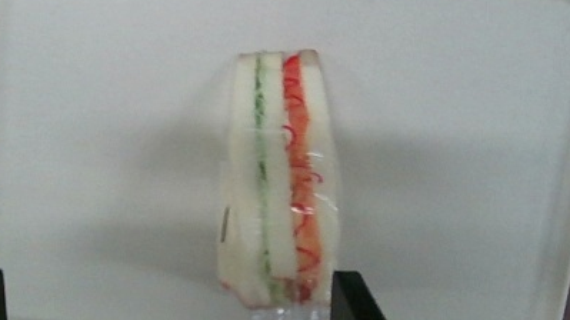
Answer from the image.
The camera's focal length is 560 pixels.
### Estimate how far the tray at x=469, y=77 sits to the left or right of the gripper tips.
right by 16.8 cm

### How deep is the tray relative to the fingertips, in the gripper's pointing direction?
roughly 17.8 cm

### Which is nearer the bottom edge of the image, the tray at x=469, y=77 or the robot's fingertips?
the robot's fingertips

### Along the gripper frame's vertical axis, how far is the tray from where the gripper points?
up by 3.7 cm

